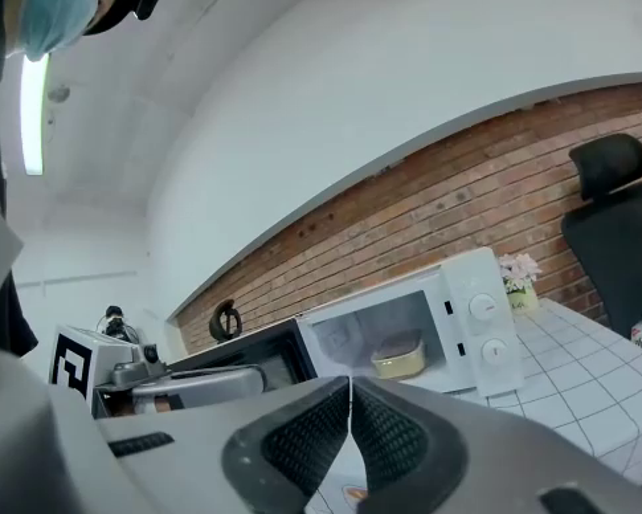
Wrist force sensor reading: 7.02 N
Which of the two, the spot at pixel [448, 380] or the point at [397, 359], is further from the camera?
I'd go with the point at [397, 359].

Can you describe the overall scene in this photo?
The view is tilted and shows an indoor room with a white tiled surface, a brick strip along the wall and white wall above it. An open white microwave with a container inside stands beyond the gripper's two dark fingers. Flowers and a dark chair are on the right, and other items are gathered on the left.

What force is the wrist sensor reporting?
The wrist sensor is reporting 7.02 N.

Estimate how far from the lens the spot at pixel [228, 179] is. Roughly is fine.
I'd estimate 117 cm.

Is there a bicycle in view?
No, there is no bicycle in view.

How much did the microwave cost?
Can't tell from the photo.

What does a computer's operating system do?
It manages the computer's hardware and lets other programs run on it.

